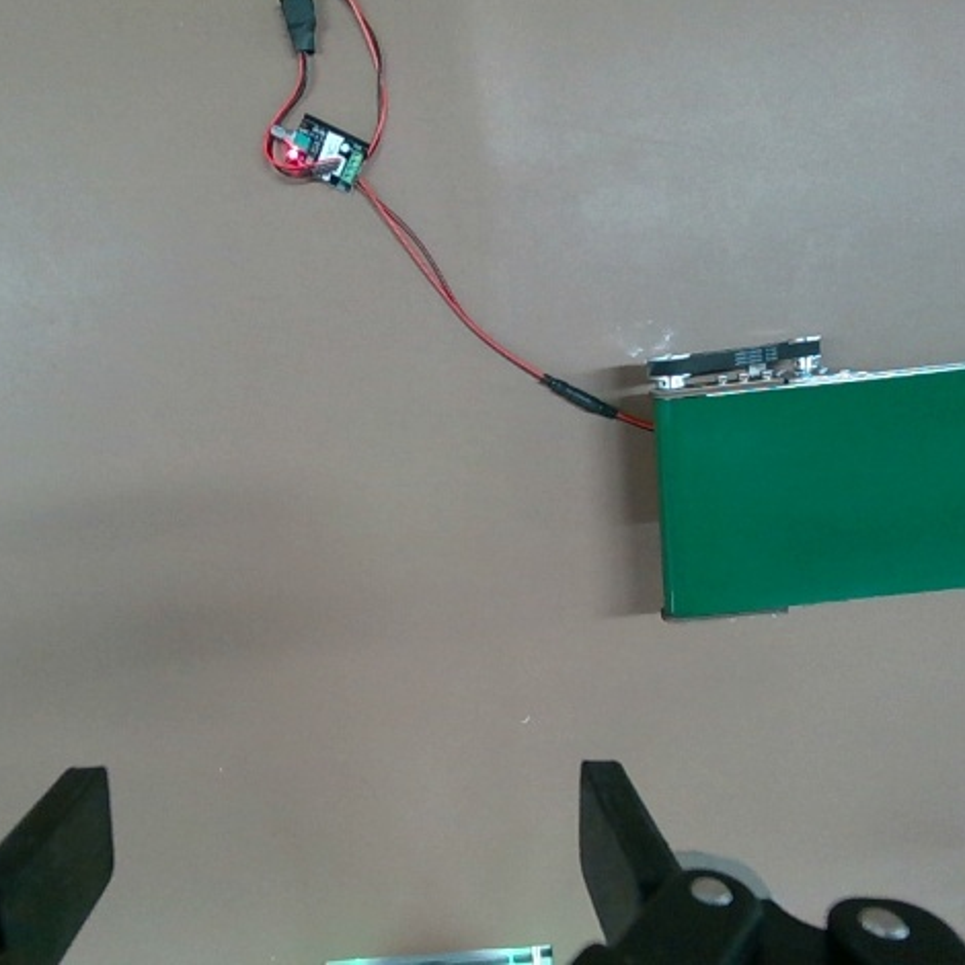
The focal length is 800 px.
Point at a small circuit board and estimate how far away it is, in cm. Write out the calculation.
Location: (323, 142)
Edges: (291, 136), (359, 170)
Size in the image = √((359 - 291)² + (170 - 136)²) = 76 px
True size ≈ 5.1 cm
Distance = focal length · true size / size in the image = 800 · 5.1 / 76 = 53.7 cm
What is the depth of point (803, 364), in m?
0.530
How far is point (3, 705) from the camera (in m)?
0.636
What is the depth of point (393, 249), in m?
0.559
